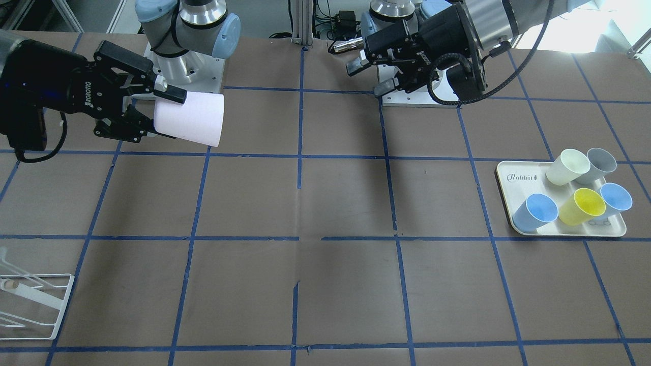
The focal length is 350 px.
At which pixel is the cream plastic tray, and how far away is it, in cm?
(518, 181), 95.9 cm
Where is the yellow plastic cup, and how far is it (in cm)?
(586, 204), 88.0 cm
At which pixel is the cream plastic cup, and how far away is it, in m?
(571, 163), 0.938 m
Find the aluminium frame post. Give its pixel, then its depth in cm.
(302, 9), 109.0 cm
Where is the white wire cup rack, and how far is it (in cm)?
(31, 306), 74.4 cm
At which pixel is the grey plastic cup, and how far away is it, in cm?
(601, 163), 93.7 cm
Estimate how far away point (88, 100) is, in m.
0.45
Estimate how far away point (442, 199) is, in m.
0.92
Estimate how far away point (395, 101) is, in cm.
108.0
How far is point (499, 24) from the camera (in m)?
0.44
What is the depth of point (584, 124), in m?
1.08
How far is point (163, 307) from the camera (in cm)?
76.1
